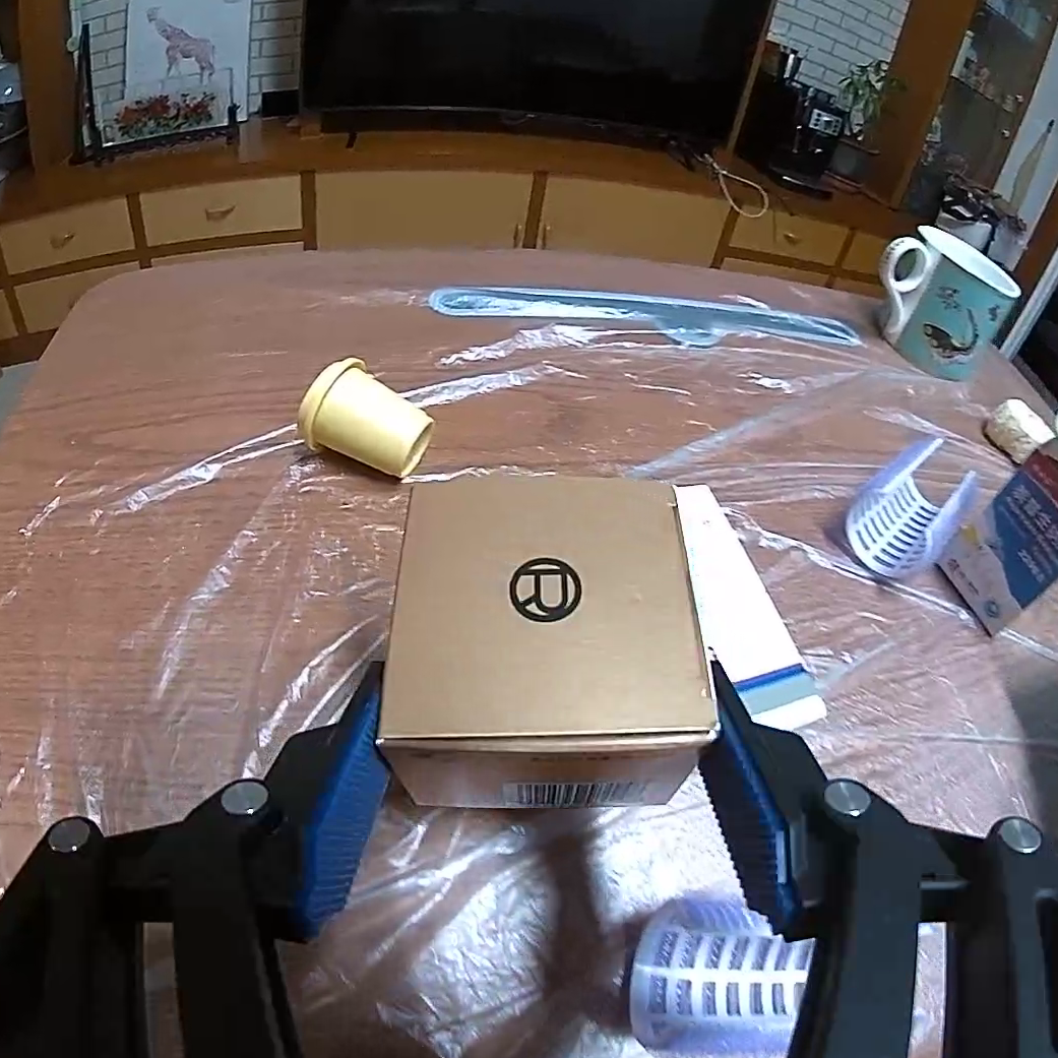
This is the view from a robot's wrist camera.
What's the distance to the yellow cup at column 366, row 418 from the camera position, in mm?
about 207 mm
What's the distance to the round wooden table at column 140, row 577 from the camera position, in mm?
about 177 mm
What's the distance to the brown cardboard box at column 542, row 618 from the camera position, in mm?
about 105 mm
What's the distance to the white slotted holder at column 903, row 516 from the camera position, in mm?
about 218 mm
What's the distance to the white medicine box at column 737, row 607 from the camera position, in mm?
about 190 mm
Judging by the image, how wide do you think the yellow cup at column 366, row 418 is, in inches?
about 1.1 in
